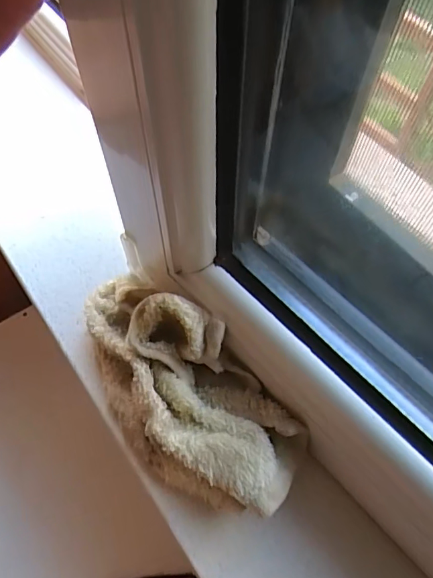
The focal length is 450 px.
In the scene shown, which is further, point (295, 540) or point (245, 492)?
point (295, 540)

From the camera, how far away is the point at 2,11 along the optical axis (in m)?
0.18

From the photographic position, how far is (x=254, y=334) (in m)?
0.25

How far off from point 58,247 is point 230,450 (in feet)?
0.67

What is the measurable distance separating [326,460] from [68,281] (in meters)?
0.21

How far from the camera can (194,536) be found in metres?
0.24

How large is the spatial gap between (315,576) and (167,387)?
12.9 centimetres

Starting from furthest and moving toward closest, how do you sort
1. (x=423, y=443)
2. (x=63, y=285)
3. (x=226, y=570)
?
(x=63, y=285), (x=226, y=570), (x=423, y=443)

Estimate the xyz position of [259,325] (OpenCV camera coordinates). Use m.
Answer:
(0.023, 0.020, 0.241)

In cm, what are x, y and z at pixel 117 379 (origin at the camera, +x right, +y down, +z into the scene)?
(-6.2, 5.6, 27.9)

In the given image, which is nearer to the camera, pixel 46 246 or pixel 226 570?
pixel 226 570

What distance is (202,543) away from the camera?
244 mm

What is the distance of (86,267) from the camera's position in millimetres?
334

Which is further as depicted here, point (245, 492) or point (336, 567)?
point (336, 567)

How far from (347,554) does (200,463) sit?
0.325 ft

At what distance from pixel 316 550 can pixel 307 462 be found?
0.150ft

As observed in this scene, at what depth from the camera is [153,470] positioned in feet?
0.83

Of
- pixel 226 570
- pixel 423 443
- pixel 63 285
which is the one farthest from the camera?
pixel 63 285

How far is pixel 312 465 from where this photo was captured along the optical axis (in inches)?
10.34

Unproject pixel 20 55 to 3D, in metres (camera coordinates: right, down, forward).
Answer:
(-0.196, -0.234, 0.446)

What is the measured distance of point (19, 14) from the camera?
18.9 cm

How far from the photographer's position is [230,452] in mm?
232
